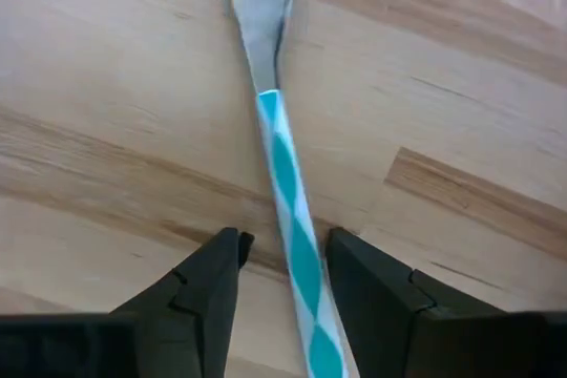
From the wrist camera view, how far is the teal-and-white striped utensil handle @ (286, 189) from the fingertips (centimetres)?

2.3 centimetres

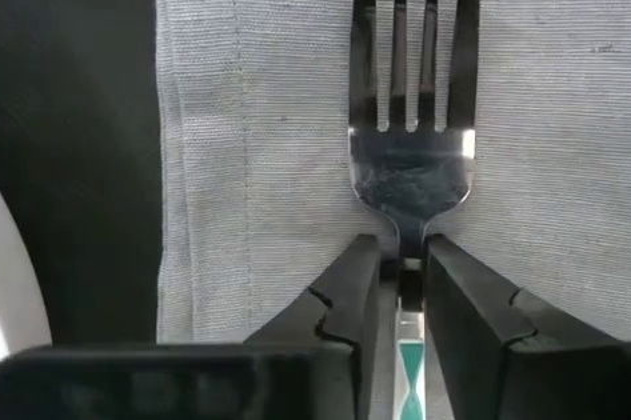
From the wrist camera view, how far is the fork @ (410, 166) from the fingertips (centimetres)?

2.5 centimetres

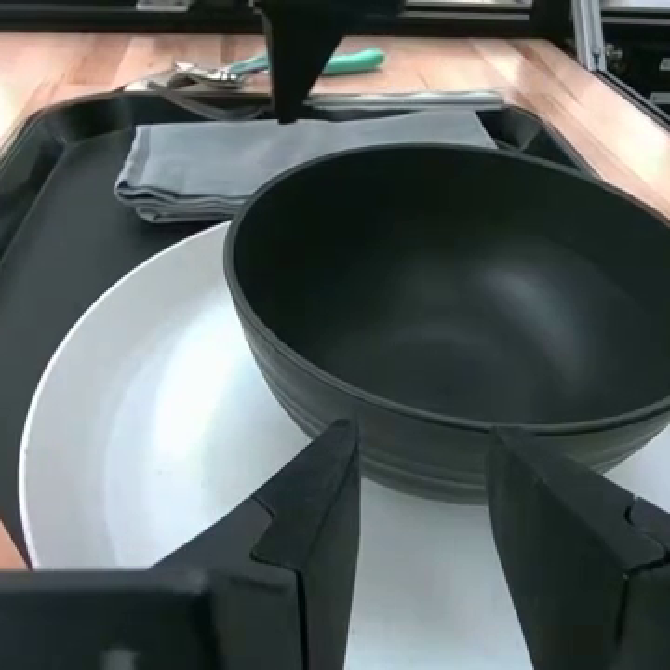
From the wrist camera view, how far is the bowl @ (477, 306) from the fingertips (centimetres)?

14.5 centimetres

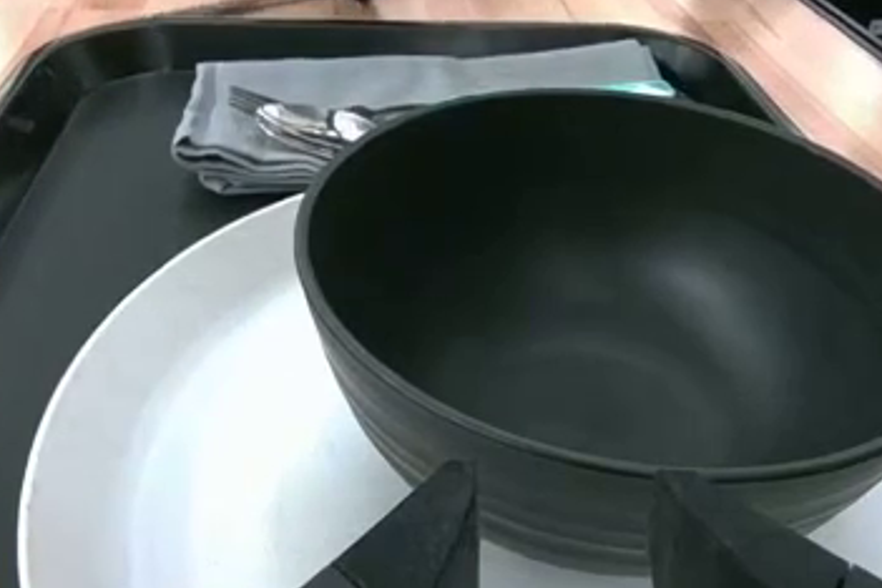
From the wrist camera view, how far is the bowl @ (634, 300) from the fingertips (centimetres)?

15.0 centimetres

